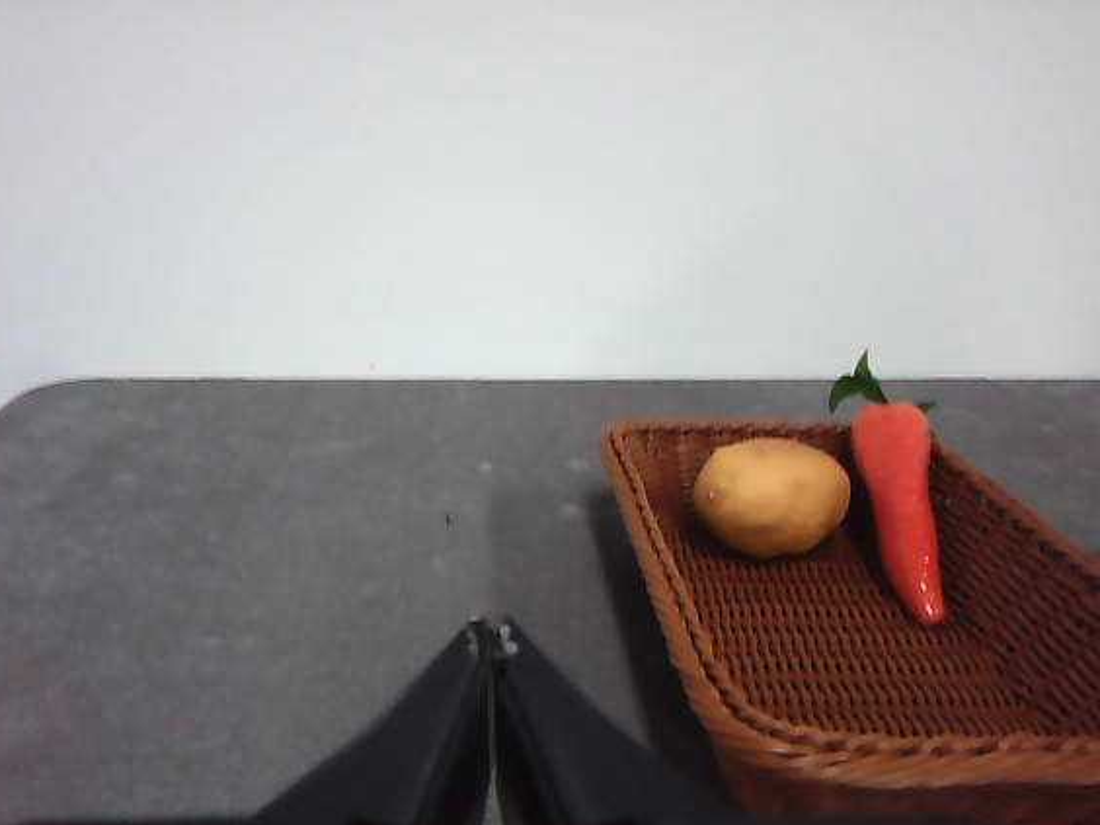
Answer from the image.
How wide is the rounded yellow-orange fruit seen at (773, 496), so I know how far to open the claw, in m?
0.079

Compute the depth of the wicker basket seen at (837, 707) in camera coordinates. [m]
0.360

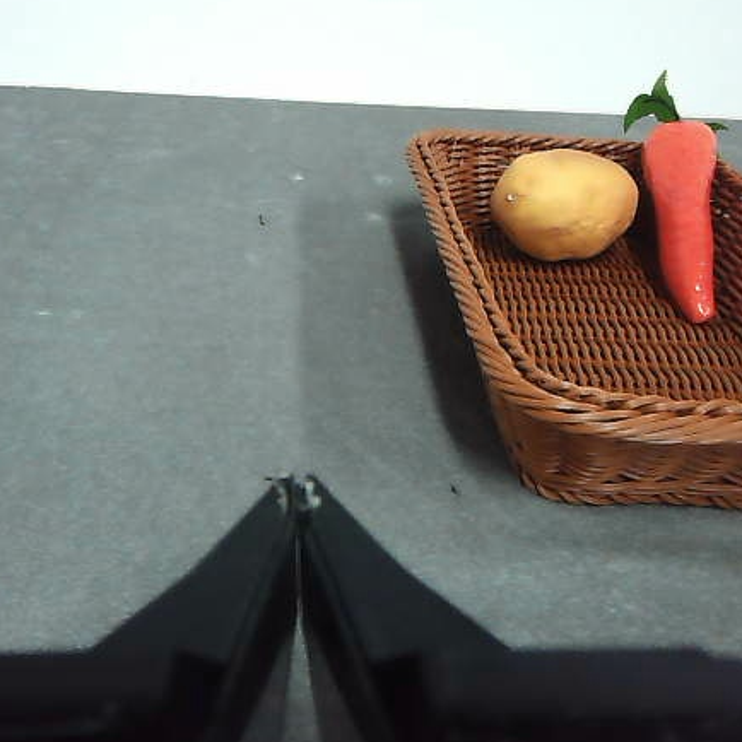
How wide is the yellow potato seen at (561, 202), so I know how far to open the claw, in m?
0.080

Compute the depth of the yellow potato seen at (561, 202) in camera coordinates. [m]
0.412

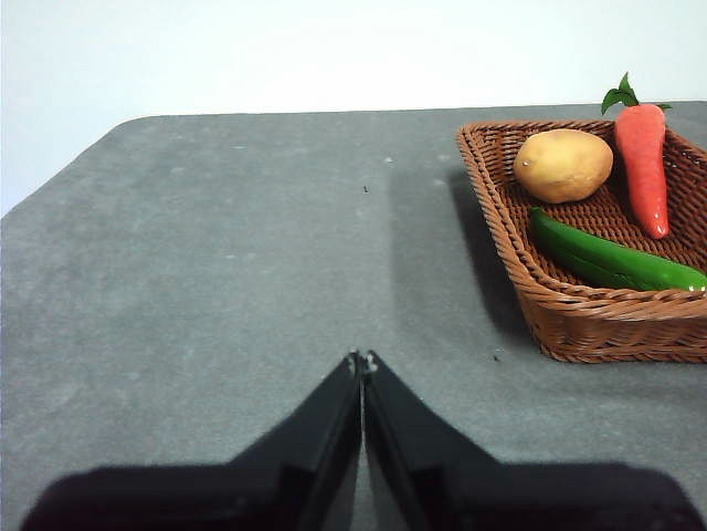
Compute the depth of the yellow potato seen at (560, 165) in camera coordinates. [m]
0.404

